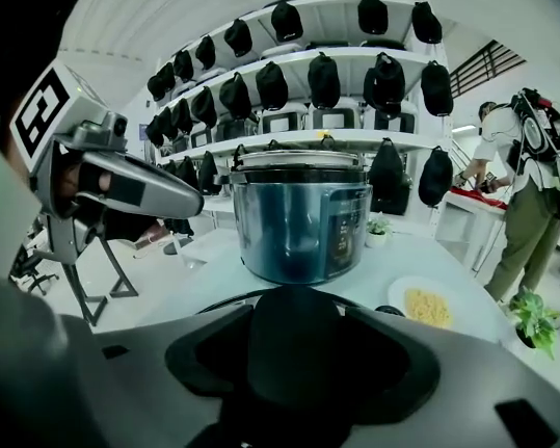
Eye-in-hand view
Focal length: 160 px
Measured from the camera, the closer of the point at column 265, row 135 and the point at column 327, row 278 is the point at column 327, row 278.
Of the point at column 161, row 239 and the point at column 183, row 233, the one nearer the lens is the point at column 183, row 233.
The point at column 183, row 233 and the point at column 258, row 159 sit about 51.2 inches from each other.
